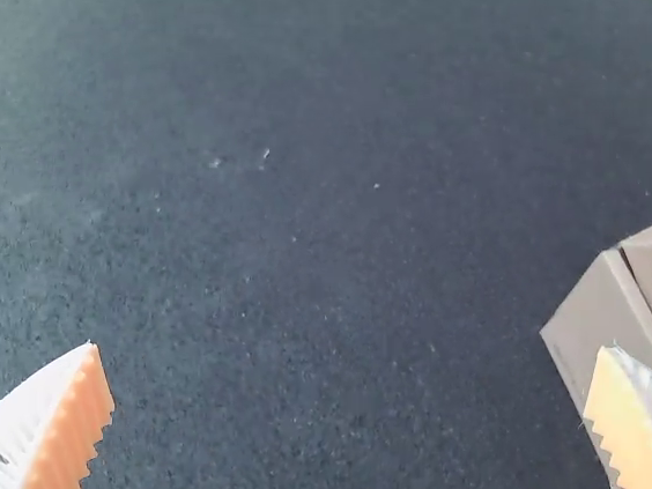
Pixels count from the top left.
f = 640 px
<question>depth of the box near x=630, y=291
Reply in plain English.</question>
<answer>Around 178 millimeters.</answer>
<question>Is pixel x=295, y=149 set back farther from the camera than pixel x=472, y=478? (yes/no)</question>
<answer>Yes.</answer>
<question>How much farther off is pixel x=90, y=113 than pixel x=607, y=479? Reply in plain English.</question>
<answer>by 97 millimeters</answer>
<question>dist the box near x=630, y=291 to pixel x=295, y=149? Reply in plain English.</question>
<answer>About 181 millimeters.</answer>
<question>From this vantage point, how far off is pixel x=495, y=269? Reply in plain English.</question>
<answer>I'd say 277 millimeters.</answer>
